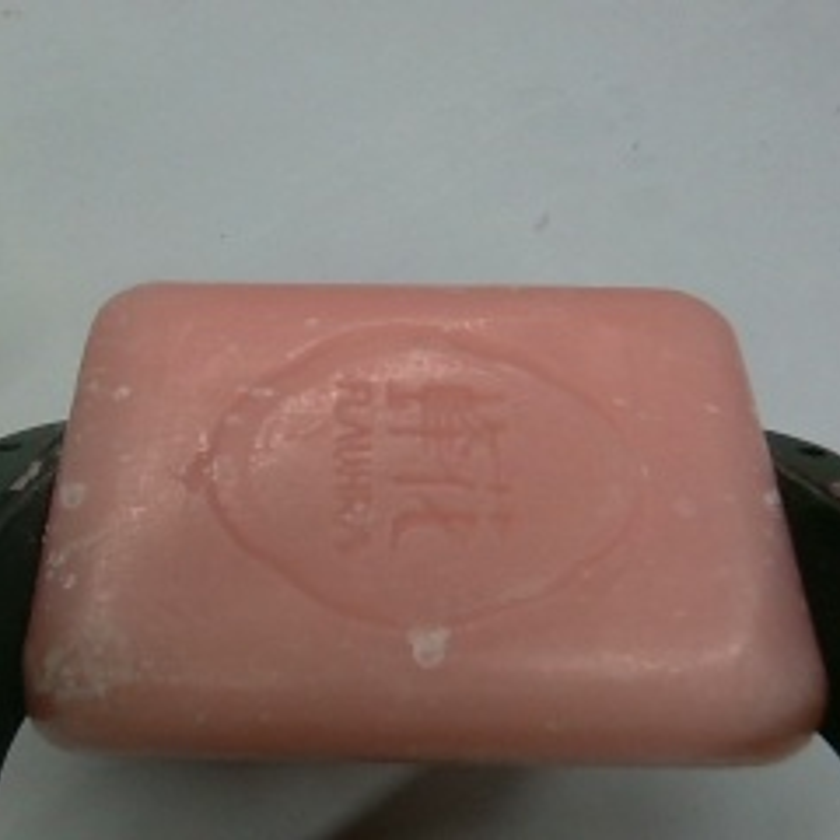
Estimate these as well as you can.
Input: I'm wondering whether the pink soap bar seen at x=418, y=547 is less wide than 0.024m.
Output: no
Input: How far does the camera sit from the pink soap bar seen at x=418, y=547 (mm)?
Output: around 71mm
